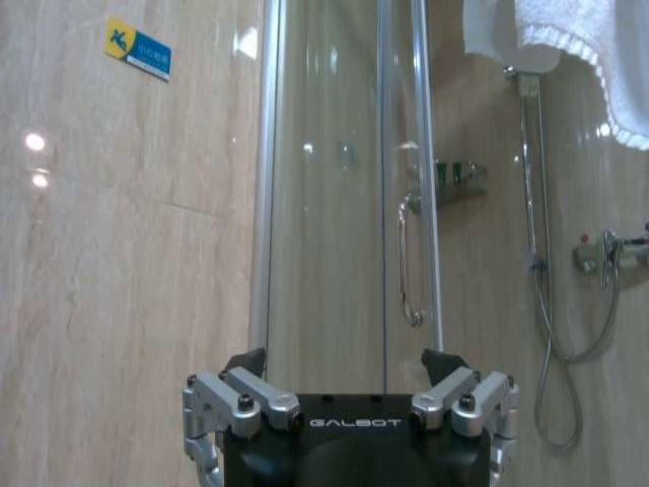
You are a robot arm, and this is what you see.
**Question:** Please give distance of the spot at pixel column 574, row 122 from the spot at pixel column 578, row 148. In cm, please.
**Answer:** 6.7

**Question:** Answer this for the image: the spot at pixel column 578, row 148 closer to the camera than the spot at pixel column 69, row 421?
**Answer:** no

**Question:** What's the range from the camera to the spot at pixel column 397, row 91? In cm, please.
**Answer:** 60.9

**Question:** How far off is the spot at pixel column 48, row 224 from whoever took this picture? In cm, please.
**Answer:** 55.6

**Question:** How far off is the spot at pixel column 261, row 88 from whoever took this picture? In cm, please.
**Answer:** 85.0

